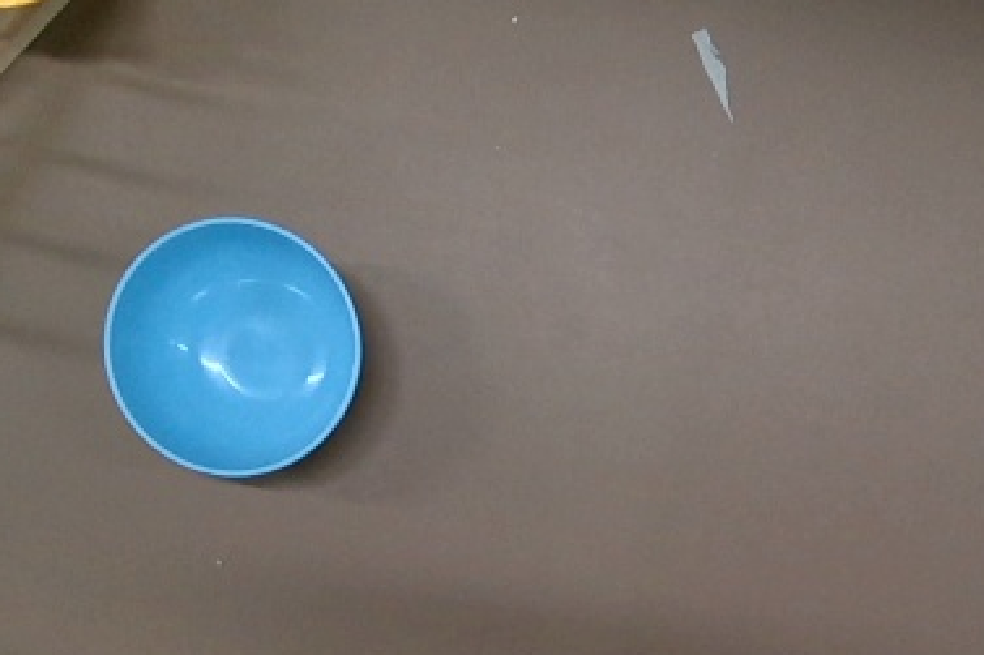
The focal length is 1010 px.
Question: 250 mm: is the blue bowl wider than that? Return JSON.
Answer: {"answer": false}

